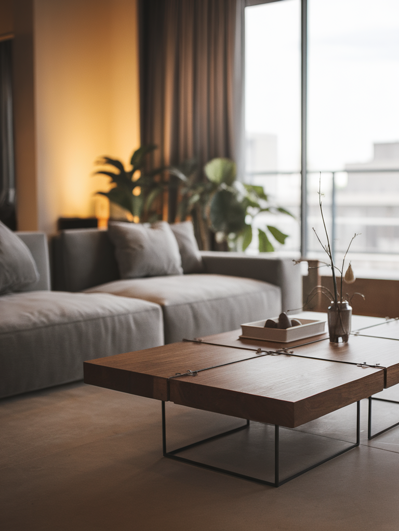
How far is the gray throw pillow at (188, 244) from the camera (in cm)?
418.4
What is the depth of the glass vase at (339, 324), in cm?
235.9
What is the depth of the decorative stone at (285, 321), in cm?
239.6
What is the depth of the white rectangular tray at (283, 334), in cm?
241.0
